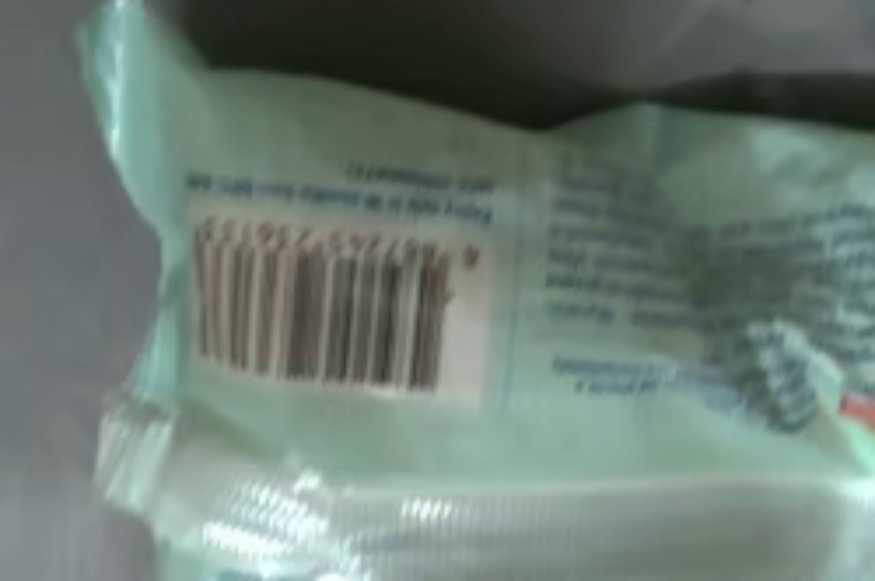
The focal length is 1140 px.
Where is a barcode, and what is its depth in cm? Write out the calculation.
Location: (320, 299)
Edges: (199, 293), (450, 319)
Size in pixels = sqrt((450 - 199)^2 + (319 - 293)^2) = 252 px
True size: about 2.3 cm
Distance = focal length * true size / size in pixels = 1140 * 2.3 / 252 = 10.4 cm
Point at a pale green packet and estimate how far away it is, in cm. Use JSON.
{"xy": [645, 400], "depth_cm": 10.7}
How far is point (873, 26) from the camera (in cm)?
12.5
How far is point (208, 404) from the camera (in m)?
0.105
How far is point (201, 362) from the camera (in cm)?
10.5
